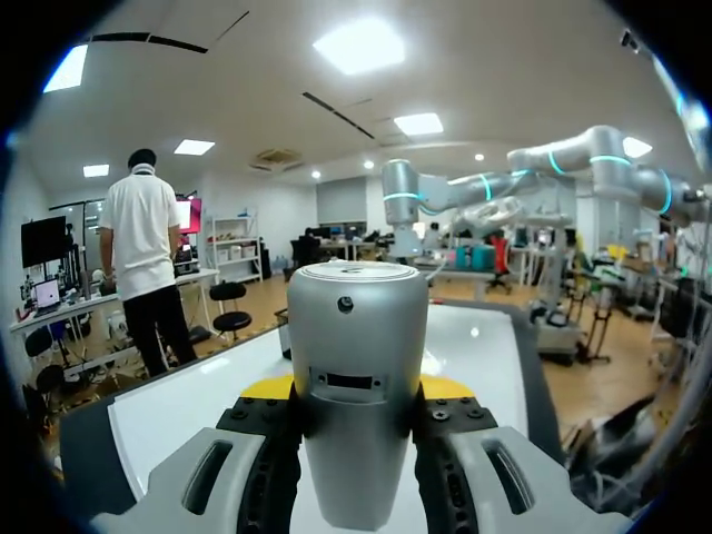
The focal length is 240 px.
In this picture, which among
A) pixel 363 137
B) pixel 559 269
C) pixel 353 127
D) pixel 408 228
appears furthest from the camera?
pixel 363 137

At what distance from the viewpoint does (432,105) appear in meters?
2.28

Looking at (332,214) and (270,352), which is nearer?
(270,352)

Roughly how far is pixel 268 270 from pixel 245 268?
1.967ft

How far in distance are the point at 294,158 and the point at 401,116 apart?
7.785 ft

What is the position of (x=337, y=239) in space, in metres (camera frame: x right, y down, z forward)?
(-0.599, -0.884, 5.798)

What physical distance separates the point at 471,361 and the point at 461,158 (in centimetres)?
462.6

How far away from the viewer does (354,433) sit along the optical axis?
0.07m

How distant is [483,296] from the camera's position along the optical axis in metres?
1.57

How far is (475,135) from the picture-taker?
9.761ft

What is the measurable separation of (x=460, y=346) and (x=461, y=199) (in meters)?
0.45

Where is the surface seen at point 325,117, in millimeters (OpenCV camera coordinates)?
(-490, -2130, 2636)

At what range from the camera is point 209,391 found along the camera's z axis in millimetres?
309

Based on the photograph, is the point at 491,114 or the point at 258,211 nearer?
the point at 491,114

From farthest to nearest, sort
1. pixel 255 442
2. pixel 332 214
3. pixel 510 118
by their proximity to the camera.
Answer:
pixel 332 214 → pixel 510 118 → pixel 255 442

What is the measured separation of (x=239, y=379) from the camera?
357 millimetres

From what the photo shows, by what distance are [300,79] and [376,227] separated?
4.11m

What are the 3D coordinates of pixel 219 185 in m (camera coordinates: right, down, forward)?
(-3.049, -1.936, 4.134)

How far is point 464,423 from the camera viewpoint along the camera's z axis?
6.1cm

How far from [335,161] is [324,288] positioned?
504.8 centimetres

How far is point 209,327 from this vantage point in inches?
86.68

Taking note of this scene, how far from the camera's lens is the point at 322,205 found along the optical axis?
612.6cm

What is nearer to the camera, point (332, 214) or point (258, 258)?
point (258, 258)
